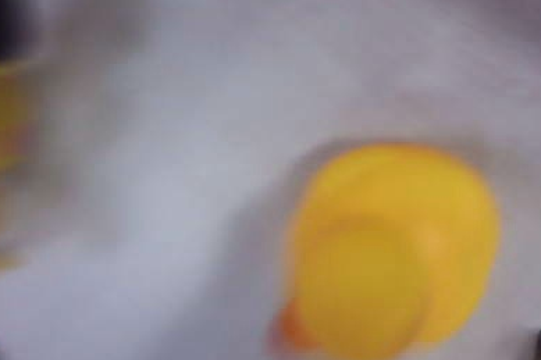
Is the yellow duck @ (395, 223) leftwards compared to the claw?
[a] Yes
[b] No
[b] No
